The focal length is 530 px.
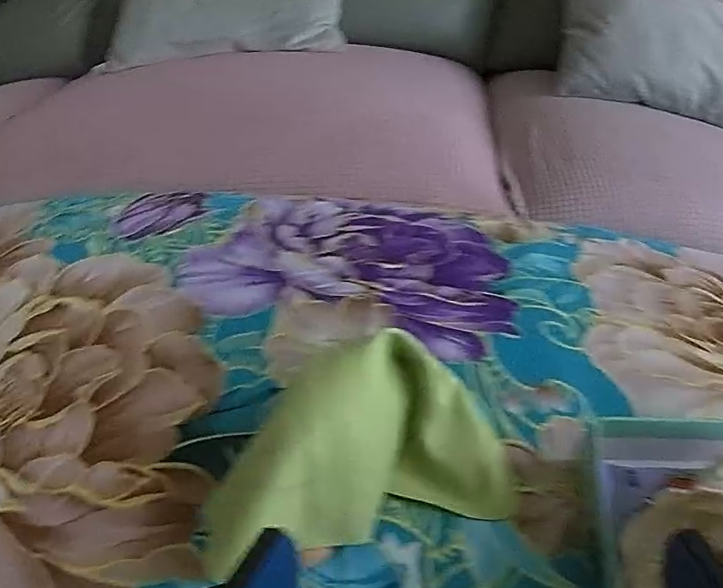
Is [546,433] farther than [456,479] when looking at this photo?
Yes

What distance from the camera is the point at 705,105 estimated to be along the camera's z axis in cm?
62.5

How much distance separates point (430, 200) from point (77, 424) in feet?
1.019

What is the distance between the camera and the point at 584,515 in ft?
0.635

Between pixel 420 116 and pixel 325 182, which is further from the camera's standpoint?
pixel 420 116

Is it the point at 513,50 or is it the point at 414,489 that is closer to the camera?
the point at 414,489

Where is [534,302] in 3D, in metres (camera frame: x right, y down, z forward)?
(0.102, 0.003, 0.301)

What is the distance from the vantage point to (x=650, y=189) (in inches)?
18.01

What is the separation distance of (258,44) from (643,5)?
22.31 inches

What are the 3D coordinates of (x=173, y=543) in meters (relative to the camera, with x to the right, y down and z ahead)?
(-0.081, 0.095, 0.186)

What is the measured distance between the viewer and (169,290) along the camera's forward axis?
1.010 ft

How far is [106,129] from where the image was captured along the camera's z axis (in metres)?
0.531

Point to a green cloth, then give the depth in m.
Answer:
[361,446], 0.184 m

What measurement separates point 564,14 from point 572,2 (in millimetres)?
25

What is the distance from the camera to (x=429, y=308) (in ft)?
0.966

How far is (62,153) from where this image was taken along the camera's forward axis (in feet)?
1.630

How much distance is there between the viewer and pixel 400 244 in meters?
0.344

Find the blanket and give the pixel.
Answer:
[8, 363]

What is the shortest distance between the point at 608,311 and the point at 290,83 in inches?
18.56
